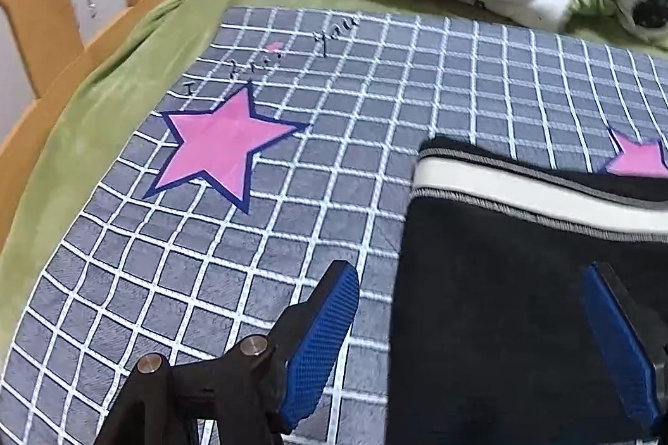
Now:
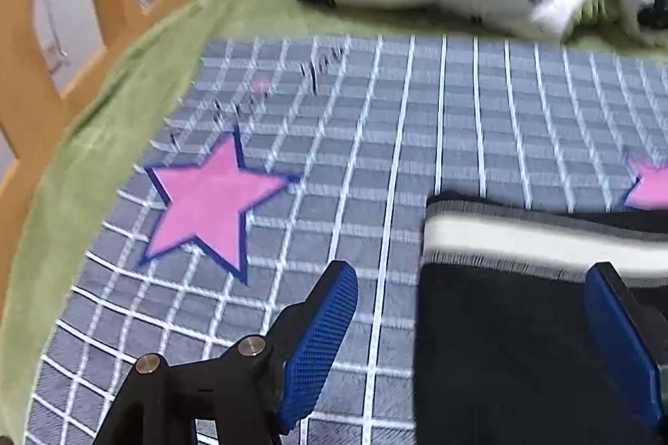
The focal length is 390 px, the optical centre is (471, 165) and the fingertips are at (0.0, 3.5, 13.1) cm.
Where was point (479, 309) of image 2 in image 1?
[460, 240]
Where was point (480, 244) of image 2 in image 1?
[466, 184]
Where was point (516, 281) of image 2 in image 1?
[496, 218]
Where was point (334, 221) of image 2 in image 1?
[333, 165]
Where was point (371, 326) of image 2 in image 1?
[358, 253]
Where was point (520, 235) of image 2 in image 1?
[504, 181]
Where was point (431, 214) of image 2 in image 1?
[422, 157]
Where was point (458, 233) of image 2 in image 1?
[445, 173]
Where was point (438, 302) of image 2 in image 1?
[421, 231]
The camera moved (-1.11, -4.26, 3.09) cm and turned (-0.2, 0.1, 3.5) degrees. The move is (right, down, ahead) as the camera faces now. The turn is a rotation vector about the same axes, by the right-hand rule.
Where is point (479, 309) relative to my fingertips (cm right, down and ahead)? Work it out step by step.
Match in image 1: (460, 240)
Lens distortion: too large to triangulate
Estimated depth: about 24.8 cm
Right of the camera: about 0.6 cm
Down from the camera: about 9.7 cm
From the fingertips = (right, down, depth) - fingertips = (0.6, 9.7, 24.8) - (0.0, 3.5, 13.1) = (0.6, 6.2, 11.7) cm
Between the fingers? no
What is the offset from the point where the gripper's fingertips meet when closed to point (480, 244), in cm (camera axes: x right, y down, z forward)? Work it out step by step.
Match in image 1: (466, 184)
Lens distortion: small
Without the rotation = (466, 184) rotated by (0.2, -0.1, -3.5) degrees = (466, 183)
Shift in y = 183 - 244 = -61 px
Pixels from centre = 183 - 165 = 18 px
Depth = (focal length * move down - pixels from centre * move ahead) / shift = (390 * (-4.26) - 18 * 3.09) / (-61) = (-1661.4 - 55.62) / (-61) = -1717.02 / (-61) = 28.1 cm
Right of the camera = (x - centre x) * depth / focal length = (480 - 471) * 28.1 / 390 = 0.6 cm
Down from the camera = (y - centre y) * depth / focal length = (244 - 165) * 28.1 / 390 = 5.7 cm
From the fingertips = (right, down, depth) - fingertips = (0.6, 5.7, 28.1) - (0.0, 3.5, 13.1) = (0.6, 2.2, 15.0) cm
Between the fingers? no
